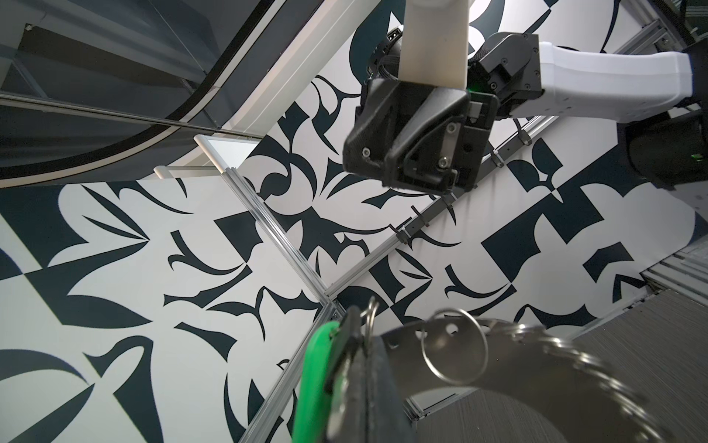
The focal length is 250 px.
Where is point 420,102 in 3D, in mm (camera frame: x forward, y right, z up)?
(164, 46, 76)

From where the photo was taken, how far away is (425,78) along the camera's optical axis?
176mm

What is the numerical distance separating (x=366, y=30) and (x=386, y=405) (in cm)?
75.5

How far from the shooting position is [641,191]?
22.23 inches

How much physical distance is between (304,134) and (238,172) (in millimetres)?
255

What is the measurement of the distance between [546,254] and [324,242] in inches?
24.44

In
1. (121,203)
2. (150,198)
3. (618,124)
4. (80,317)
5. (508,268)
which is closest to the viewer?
(618,124)

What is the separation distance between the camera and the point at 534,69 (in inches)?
9.22

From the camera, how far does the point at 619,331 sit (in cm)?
54.2

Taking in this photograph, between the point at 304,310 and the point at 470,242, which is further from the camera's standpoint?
the point at 304,310

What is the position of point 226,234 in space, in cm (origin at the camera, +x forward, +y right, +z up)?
(66.2, -33.2, -3.0)

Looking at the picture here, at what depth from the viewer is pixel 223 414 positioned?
0.440 metres

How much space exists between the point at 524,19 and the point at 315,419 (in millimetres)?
803

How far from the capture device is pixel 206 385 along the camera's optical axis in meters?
0.445

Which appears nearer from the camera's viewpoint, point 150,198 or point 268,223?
point 150,198

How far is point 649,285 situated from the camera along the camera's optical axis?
595mm

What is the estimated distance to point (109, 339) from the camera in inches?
15.04

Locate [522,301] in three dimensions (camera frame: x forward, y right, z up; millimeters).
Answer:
(680, 469, -206)

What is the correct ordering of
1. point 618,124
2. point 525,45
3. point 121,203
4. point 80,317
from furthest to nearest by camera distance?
point 121,203
point 80,317
point 618,124
point 525,45

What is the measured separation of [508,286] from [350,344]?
75.0 centimetres

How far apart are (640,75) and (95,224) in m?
0.799

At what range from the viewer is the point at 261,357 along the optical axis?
549 mm

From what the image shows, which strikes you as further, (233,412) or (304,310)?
(304,310)
